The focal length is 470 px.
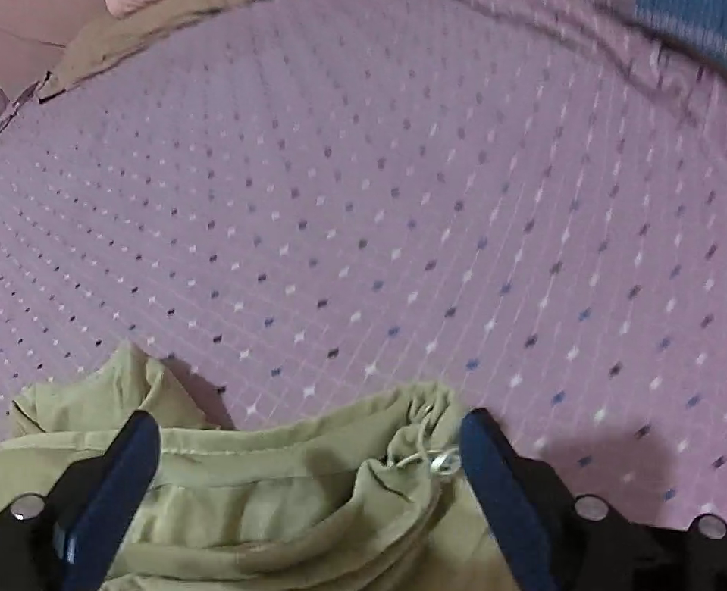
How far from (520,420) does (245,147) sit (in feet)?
1.553

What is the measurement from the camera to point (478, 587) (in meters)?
0.228

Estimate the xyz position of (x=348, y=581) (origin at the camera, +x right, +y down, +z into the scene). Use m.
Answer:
(-0.004, 0.156, 0.223)

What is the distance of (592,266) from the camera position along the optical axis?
36.1cm

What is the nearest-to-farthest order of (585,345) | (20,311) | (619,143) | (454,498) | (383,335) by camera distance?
(454,498) → (585,345) → (383,335) → (619,143) → (20,311)

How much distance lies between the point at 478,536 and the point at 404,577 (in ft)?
0.164

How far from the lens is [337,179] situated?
0.499 meters

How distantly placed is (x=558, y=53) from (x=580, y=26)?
0.056m

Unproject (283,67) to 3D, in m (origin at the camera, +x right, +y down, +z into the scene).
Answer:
(-0.125, -0.376, 0.703)

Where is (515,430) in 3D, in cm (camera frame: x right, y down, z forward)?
(10.6, 9.3, 30.4)

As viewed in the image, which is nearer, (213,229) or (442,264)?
(442,264)

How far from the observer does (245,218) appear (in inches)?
19.58

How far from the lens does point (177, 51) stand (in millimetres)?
925

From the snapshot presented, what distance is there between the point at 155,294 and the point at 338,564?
1.147ft

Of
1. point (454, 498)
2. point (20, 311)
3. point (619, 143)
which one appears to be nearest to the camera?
point (454, 498)

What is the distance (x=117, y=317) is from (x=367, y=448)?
332 mm

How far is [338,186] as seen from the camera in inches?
19.30

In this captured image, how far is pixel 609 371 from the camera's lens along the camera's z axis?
30.9 centimetres

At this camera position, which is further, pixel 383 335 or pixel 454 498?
pixel 383 335

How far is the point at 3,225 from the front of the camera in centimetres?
68.6

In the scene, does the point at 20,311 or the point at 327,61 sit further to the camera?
the point at 327,61

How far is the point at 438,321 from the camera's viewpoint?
0.370 meters

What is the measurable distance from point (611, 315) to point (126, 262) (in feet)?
1.671
